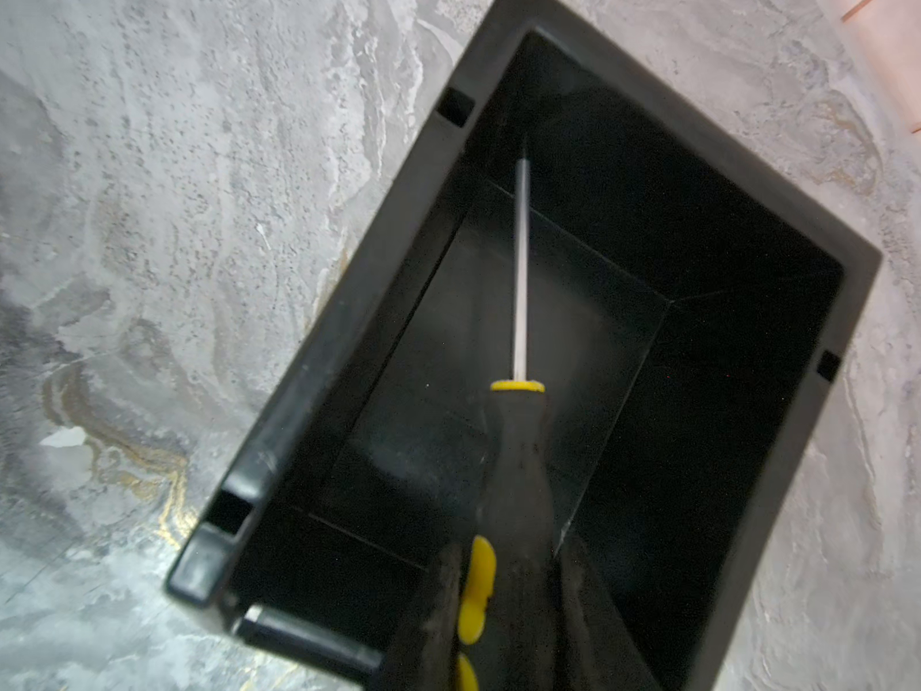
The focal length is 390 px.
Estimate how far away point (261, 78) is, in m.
0.150
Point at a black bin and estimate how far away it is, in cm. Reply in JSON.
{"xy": [356, 454], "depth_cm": 15.3}
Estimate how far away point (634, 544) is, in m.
0.133
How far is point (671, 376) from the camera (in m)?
0.158
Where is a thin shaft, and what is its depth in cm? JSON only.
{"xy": [524, 164], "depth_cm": 11.8}
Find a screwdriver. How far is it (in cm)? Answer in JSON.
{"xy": [505, 612], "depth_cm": 7.1}
